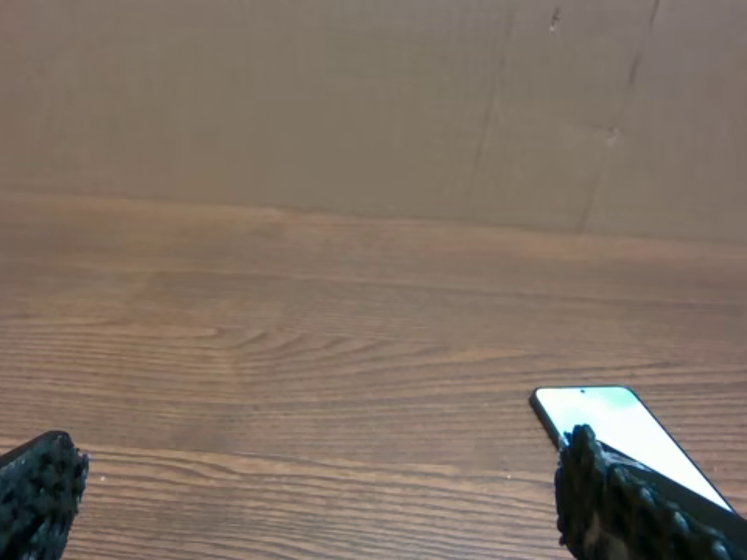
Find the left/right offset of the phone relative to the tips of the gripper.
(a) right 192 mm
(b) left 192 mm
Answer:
(a)
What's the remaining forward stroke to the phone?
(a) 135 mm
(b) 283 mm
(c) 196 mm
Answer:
(c)
